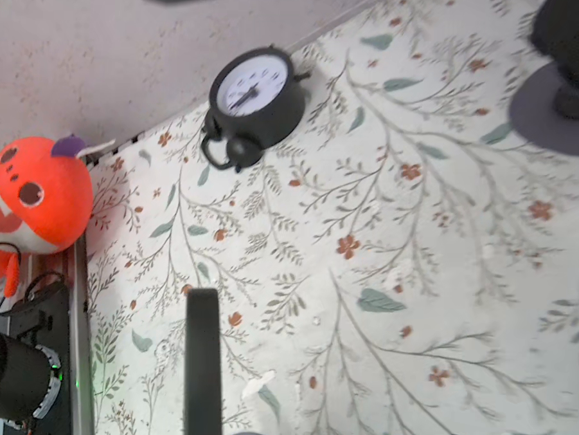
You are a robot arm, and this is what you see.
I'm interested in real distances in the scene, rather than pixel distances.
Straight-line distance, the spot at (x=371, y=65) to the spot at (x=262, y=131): 11.8cm.
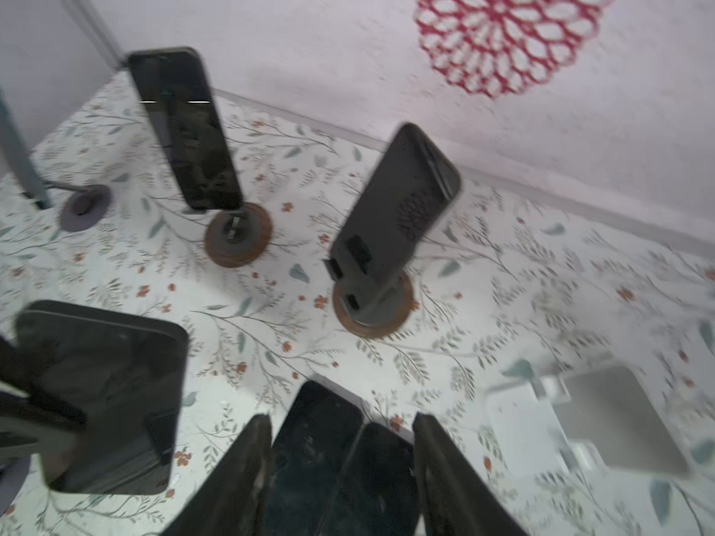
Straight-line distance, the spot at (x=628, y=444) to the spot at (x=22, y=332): 34.9cm.
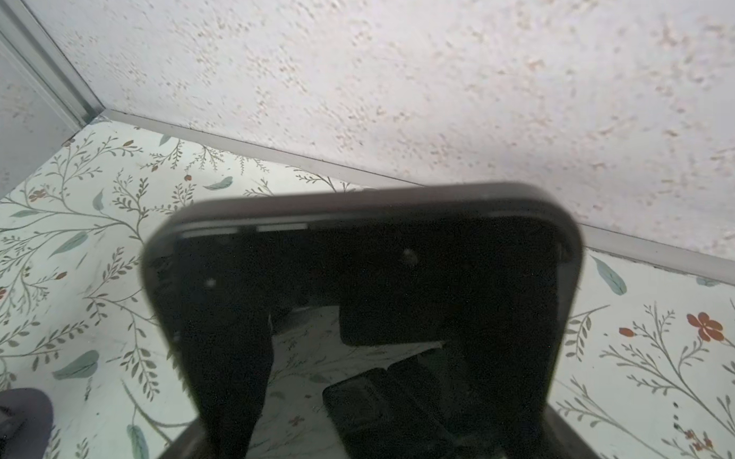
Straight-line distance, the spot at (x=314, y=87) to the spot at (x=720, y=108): 28.3cm.
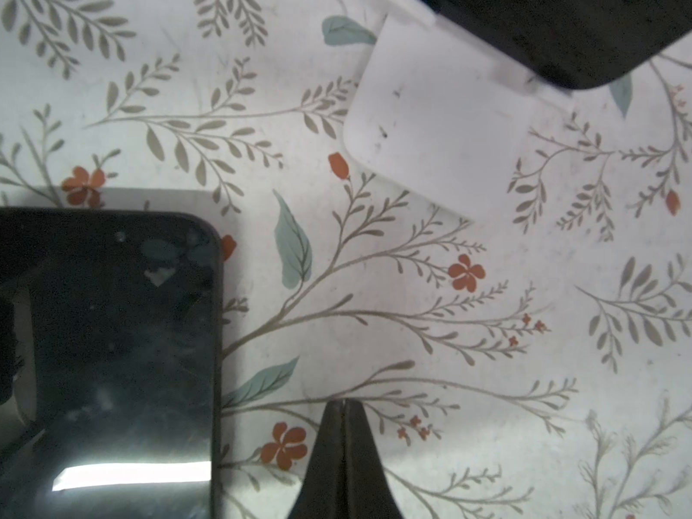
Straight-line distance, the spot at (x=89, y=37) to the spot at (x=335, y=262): 10.9cm.
